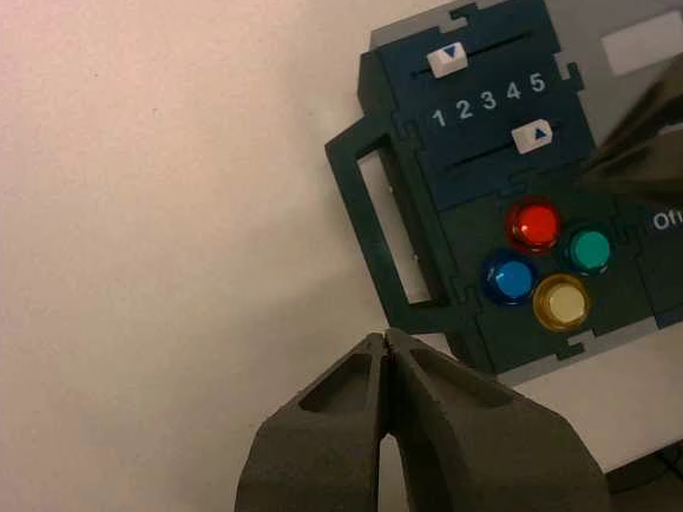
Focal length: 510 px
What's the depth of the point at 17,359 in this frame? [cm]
About 37.9 cm from the camera.

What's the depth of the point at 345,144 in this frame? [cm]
About 29.0 cm from the camera.

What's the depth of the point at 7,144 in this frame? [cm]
About 37.7 cm from the camera.

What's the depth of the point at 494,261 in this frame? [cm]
About 28.5 cm from the camera.

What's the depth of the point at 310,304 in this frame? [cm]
About 37.7 cm from the camera.

